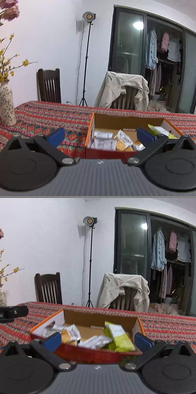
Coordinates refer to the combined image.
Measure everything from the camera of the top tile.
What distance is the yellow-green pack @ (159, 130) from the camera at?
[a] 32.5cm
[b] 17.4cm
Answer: a
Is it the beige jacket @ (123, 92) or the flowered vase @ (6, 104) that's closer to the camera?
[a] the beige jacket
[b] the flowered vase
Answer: b
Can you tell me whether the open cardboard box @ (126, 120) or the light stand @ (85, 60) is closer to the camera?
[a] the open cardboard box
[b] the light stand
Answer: a
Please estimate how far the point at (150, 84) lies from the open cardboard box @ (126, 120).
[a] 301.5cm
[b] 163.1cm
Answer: a
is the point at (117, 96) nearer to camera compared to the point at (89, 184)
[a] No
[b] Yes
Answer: a
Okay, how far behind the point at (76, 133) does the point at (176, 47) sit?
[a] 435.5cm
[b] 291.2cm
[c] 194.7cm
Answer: c
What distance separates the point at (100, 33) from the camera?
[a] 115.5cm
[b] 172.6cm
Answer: b
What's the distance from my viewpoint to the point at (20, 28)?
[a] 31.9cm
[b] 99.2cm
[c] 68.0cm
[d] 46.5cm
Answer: d
